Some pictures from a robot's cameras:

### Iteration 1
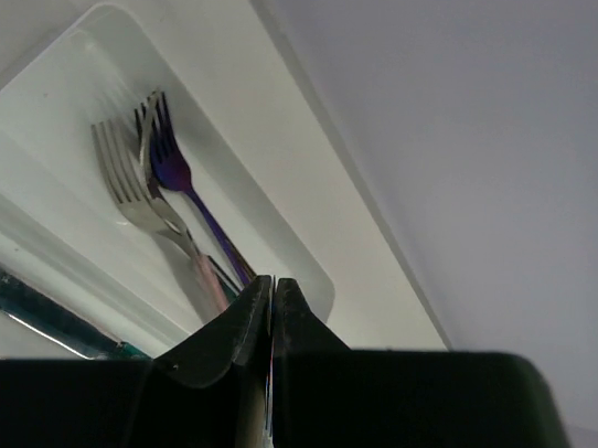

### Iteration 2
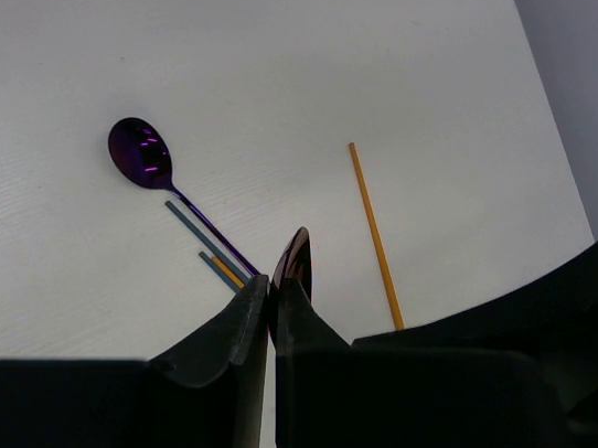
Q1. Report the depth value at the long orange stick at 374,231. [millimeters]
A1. 398 millimeters

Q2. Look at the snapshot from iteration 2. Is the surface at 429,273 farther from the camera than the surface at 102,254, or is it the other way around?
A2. the surface at 429,273

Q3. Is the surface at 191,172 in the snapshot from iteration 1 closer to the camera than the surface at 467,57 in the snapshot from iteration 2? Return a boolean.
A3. true

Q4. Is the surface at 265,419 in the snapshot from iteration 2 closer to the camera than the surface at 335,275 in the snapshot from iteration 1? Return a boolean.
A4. true

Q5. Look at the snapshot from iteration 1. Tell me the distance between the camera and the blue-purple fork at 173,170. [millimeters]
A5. 253 millimeters

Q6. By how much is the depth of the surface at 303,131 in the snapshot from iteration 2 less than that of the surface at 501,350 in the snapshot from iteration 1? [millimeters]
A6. 344 millimeters

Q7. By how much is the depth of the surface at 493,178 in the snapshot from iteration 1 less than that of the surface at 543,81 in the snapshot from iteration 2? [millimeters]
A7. 178 millimeters

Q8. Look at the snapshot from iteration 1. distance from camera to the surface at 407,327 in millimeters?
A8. 572 millimeters

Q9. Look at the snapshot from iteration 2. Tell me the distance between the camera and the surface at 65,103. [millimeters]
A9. 289 millimeters

